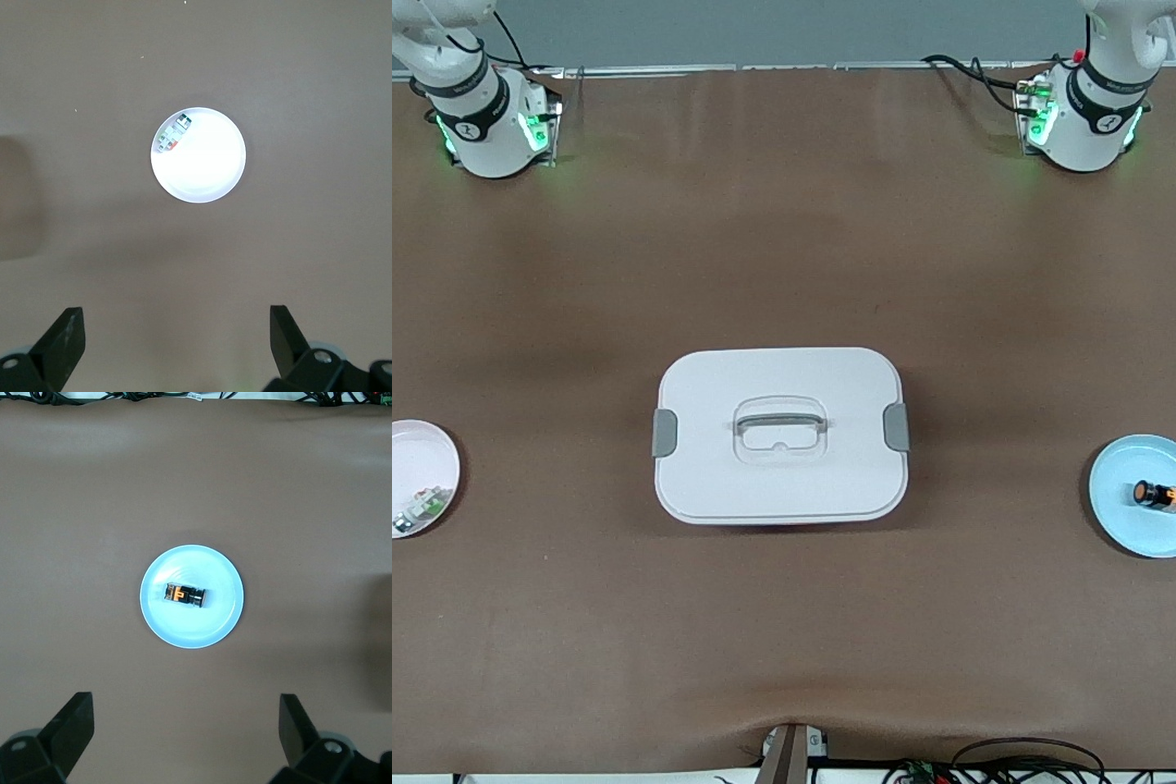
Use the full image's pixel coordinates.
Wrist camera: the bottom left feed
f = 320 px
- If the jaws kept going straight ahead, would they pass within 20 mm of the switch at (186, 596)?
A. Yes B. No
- B
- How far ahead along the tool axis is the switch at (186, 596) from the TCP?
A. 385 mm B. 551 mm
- A
